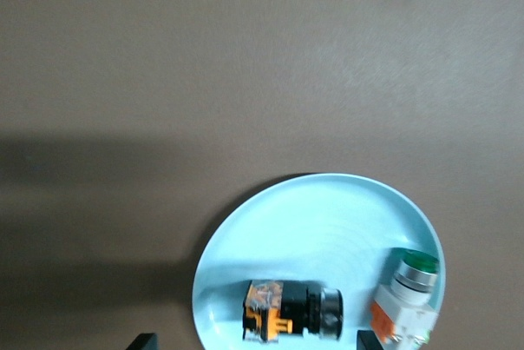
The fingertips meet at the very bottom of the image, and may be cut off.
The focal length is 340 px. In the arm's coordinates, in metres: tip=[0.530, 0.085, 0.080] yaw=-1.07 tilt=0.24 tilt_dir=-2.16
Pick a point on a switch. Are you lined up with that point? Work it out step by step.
Switch: pixel (409, 300)
Where the gripper would land: (253, 265)
Gap right in the picture: about 0.108 m
Gap up in the picture: about -0.023 m
Picture right, in the arm's axes = (cos(yaw), sin(yaw)) = (cos(-1.07), sin(-1.07)) = (0.480, -0.877)
Picture up, in the arm's axes = (-sin(yaw), cos(yaw)) = (0.877, 0.480)
Move = gap right * picture right + gap up * picture up = 0.108 * (0.480, -0.877) + (-0.023) * (0.877, 0.480) = (0.032, -0.106) m
Target = tip + move = (0.530, 0.085) + (0.032, -0.106) = (0.562, -0.021) m
Distance to move = sqrt(0.032^2 + (-0.106)^2) = 0.111 m
Lined up (within 0.02 m)? 0.111 >= 0.02, so no
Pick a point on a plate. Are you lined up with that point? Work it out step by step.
Plate: pixel (330, 225)
Where the gripper would land: (253, 265)
Gap right in the picture: about 0.056 m
Gap up in the picture: about 0.027 m
Picture right, in the arm's axes = (cos(yaw), sin(yaw)) = (cos(-1.07), sin(-1.07)) = (0.480, -0.877)
Picture up, in the arm's axes = (-sin(yaw), cos(yaw)) = (0.877, 0.480)
Move = gap right * picture right + gap up * picture up = 0.056 * (0.480, -0.877) + 0.027 * (0.877, 0.480) = (0.051, -0.036) m
Target = tip + move = (0.530, 0.085) + (0.051, -0.036) = (0.581, 0.049) m
Distance to move = sqrt(0.051^2 + (-0.036)^2) = 0.062 m
Lined up (within 0.02 m)? 0.062 >= 0.02, so no
